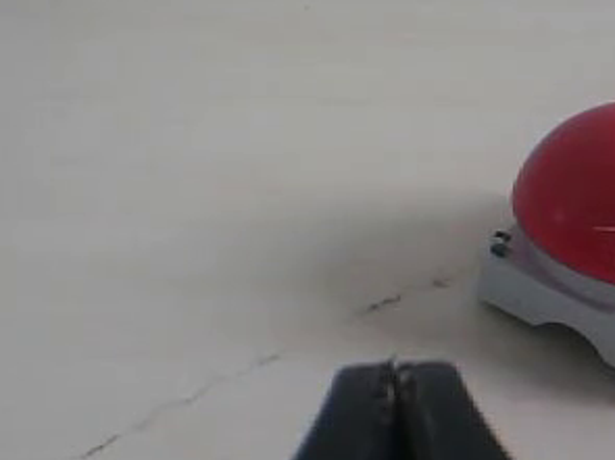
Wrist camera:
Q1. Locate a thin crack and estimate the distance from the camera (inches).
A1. <138, 425>, 13.9 inches

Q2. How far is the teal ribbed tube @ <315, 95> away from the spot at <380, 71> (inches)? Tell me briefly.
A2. This photo doesn't show any teal ribbed tube.

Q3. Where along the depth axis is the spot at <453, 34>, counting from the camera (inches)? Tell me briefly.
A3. The depth is 22.1 inches.

